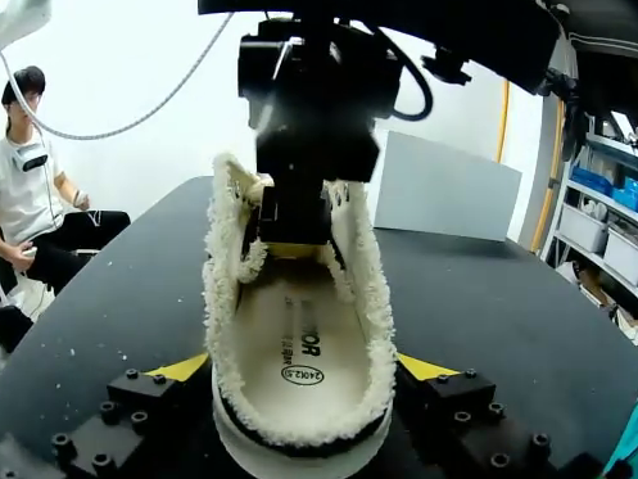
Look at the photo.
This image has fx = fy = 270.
Q: Compare the depth of point (95, 141) and the shoe near (295, 344). Which is farther? Format: JSON
A: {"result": "point (95, 141)"}
Q: Of the two, point (157, 154) and point (96, 304), which is closest to the camera? Format: JSON
A: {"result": "point (96, 304)"}
Q: Depth reading at point (464, 162)? Measure in metres. Format: JSON
A: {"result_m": 0.365}
Q: Estimate the distance from the camera to point (491, 271). Measure in metres. Format: JSON
A: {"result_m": 0.299}
Q: What's the length of the vector from point (491, 271) to the shoe near (295, 344)? Measure in metres. Format: JSON
A: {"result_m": 0.298}
Q: the depth at point (439, 102)? Measure in metres. Format: JSON
A: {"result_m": 1.396}
